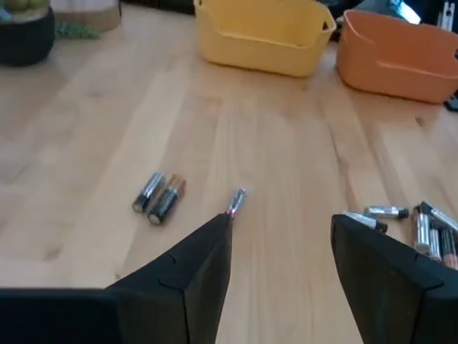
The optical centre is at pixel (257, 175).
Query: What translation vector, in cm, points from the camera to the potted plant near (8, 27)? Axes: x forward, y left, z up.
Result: [33.6, 27.4, 16.2]
